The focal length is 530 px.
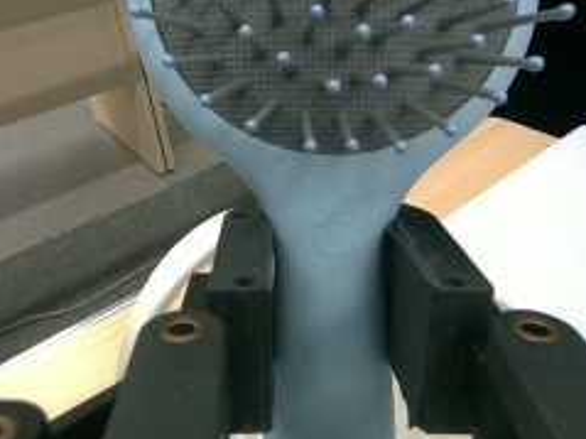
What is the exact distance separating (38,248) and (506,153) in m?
1.400

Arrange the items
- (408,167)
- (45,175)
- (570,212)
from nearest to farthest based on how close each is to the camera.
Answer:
(408,167), (570,212), (45,175)

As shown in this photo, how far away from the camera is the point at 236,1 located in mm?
81

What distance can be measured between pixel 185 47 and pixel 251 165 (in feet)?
0.071

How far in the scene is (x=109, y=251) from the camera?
4.889ft

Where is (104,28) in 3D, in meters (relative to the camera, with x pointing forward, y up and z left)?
(1.422, 0.523, 0.516)

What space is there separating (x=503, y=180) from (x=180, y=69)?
0.379m

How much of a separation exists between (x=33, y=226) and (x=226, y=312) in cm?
171.2

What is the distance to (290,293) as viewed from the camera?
95 mm

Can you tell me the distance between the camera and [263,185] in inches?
3.54

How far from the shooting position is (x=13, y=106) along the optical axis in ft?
4.528

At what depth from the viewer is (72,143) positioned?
2.007 metres

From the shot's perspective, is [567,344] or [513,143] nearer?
[567,344]

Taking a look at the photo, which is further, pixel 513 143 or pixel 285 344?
pixel 513 143

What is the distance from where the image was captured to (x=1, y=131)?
2.116 m

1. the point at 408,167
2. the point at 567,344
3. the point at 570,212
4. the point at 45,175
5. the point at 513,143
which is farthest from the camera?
the point at 45,175

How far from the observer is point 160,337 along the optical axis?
2.73 inches

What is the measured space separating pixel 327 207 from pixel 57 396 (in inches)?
11.27

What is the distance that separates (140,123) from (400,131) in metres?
1.757

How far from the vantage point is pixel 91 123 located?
2.122 m

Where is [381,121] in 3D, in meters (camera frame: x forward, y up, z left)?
(0.083, 0.015, -0.014)

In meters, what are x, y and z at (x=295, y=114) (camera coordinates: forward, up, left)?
(0.086, 0.017, 0.000)

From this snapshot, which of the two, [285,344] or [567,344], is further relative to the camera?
[285,344]
